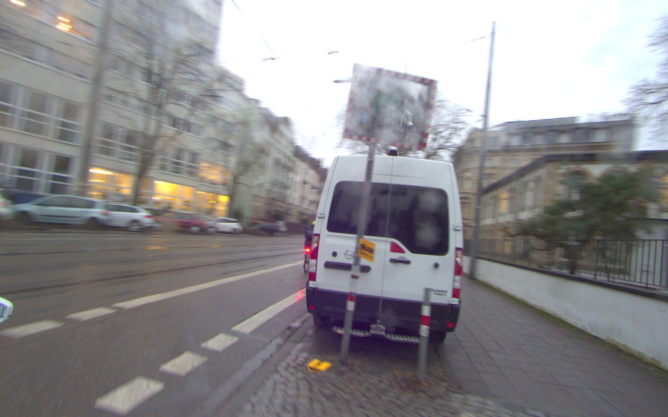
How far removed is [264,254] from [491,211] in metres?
29.1

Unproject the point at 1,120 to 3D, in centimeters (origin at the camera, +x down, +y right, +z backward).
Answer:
(-678, -2409, -2477)

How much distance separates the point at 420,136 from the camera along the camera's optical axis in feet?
11.9

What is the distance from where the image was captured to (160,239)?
638 inches

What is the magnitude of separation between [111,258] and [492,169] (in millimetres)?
51818

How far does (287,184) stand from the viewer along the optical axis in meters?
67.2

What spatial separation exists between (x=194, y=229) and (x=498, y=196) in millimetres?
28456

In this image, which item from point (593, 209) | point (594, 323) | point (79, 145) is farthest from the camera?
point (79, 145)

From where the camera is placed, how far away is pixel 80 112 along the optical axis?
84.4ft

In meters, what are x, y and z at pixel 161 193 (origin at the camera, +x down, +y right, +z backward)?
(-2.77, -20.75, -40.91)

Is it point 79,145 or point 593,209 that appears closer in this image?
point 593,209

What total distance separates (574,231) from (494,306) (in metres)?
11.1

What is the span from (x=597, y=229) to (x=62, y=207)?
81.2 ft

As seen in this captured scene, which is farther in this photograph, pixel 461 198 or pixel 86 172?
pixel 86 172

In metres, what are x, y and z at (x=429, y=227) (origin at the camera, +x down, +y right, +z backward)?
(0.11, 1.16, -4.23)

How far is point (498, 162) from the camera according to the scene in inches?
1997

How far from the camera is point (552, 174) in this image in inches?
904

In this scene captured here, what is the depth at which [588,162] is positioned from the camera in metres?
21.9

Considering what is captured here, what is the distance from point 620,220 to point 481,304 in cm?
1092

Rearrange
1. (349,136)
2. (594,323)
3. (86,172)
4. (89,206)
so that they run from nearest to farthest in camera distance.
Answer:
(349,136), (594,323), (89,206), (86,172)

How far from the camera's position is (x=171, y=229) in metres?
23.5

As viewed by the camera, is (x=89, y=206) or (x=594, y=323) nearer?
(x=594, y=323)

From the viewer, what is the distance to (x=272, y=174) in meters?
59.1
